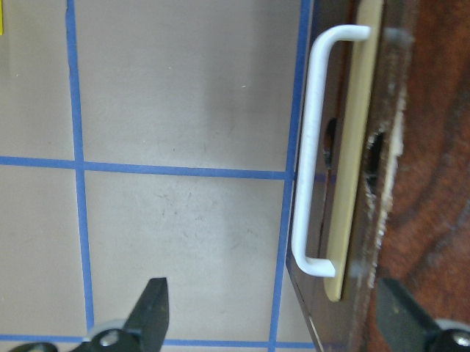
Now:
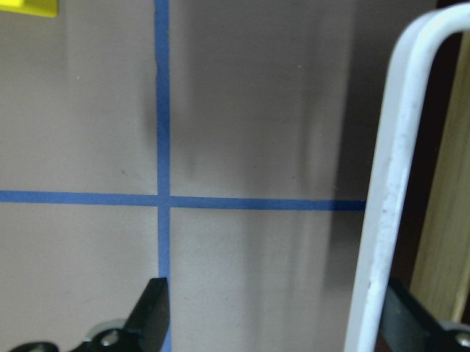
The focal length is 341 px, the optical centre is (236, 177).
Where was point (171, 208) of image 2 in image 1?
[85, 171]
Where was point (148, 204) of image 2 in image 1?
[68, 168]
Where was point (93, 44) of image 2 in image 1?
[26, 52]
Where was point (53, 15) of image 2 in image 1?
[1, 33]
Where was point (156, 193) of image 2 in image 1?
[73, 159]
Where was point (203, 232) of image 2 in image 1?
[110, 190]
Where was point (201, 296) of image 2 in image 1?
[111, 242]
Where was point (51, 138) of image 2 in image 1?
out of view
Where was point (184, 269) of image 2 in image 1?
[97, 219]
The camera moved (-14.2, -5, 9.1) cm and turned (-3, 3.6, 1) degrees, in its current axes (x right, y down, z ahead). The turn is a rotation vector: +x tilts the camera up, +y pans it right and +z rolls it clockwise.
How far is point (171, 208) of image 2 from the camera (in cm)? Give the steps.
Same point in image 1: (85, 171)
Lens distortion: small
With the camera's turn undone = (85, 171) rotated by (3, -3.6, -1) degrees = (58, 156)
Disparity in x = 58 − 171 = -113 px
Pixels from centre = 58 − 236 = -178 px
Depth = (focal length × move right − pixels from centre × move ahead) / disparity = (341 × (-14.2) − (-178) × 9.1) / (-113) = (-4842.2 − (-1619.8)) / (-113) = -3222.4 / (-113) = 28.5 cm
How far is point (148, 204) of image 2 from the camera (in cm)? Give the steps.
Same point in image 1: (68, 168)
Lens distortion: small
With the camera's turn undone = (68, 168) rotated by (3, -3.6, -1) degrees = (40, 153)
Disparity in x = 40 − 148 = -108 px
Pixels from centre = 40 − 236 = -196 px
Depth = (focal length × move right − pixels from centre × move ahead) / disparity = (341 × (-14.2) − (-196) × 9.1) / (-108) = (-4842.2 − (-1783.6)) / (-108) = -3058.6 / (-108) = 28.3 cm
